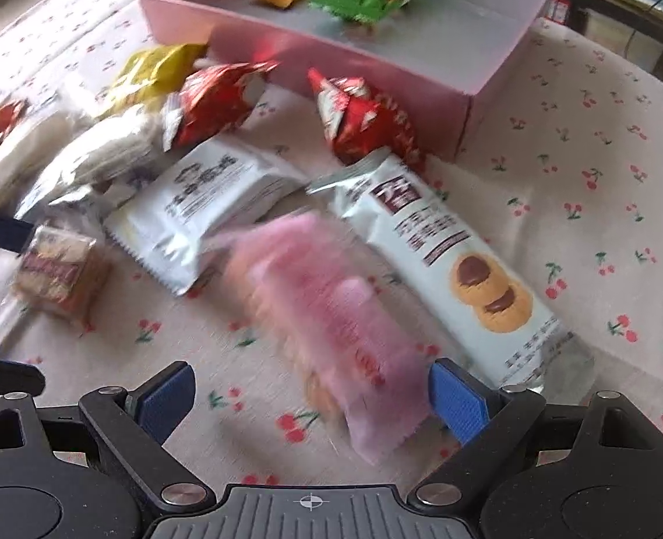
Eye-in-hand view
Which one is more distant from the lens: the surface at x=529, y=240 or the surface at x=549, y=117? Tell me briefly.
The surface at x=549, y=117, it's more distant.
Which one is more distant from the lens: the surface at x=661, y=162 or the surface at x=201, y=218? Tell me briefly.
The surface at x=661, y=162, it's more distant.
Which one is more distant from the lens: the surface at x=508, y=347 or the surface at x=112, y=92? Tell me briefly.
The surface at x=112, y=92, it's more distant.
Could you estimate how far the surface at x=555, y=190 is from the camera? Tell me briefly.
Close to 20.7cm.
